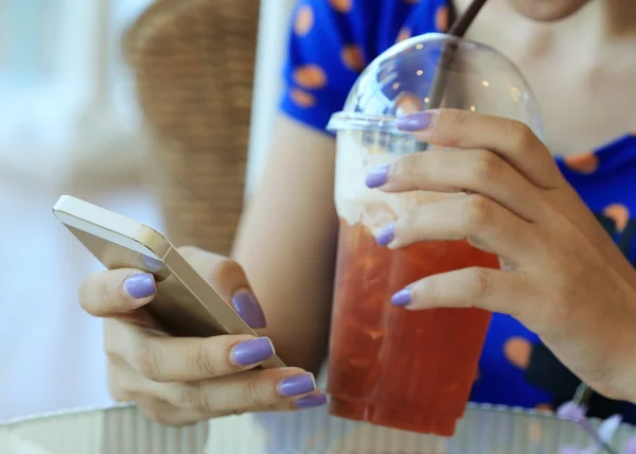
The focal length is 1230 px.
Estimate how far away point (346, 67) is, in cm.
78.2
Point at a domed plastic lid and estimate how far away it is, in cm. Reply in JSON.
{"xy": [421, 74], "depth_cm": 58.0}
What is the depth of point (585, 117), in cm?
73.8
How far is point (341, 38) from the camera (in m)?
0.782
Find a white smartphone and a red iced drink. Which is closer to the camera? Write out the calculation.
White smartphone: at (159, 261), depth: about 48.7 cm
Red iced drink: at (372, 273), depth: about 57.6 cm
Compare the depths: 48.7 < 57.6
Closer: white smartphone
